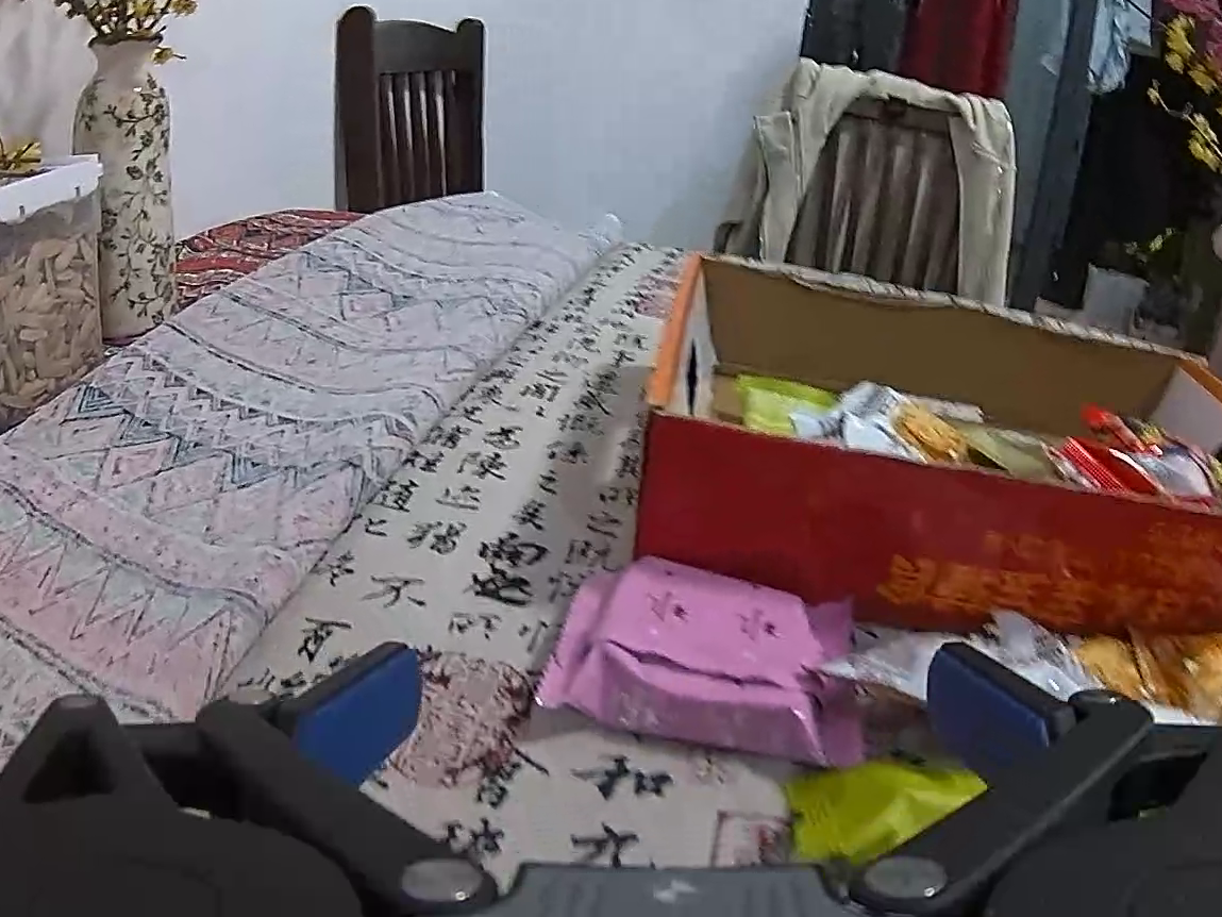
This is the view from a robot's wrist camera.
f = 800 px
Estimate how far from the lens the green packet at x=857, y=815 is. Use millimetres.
I'd say 170 mm.
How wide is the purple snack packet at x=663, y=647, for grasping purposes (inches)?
Somewhere near 3.3 in.
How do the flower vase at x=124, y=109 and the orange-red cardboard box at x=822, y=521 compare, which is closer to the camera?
I'd say the orange-red cardboard box.
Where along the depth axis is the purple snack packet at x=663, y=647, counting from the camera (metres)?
It's roughly 0.227 m from the lens.
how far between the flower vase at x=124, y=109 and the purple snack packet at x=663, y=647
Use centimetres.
That's roughly 44.8 cm.
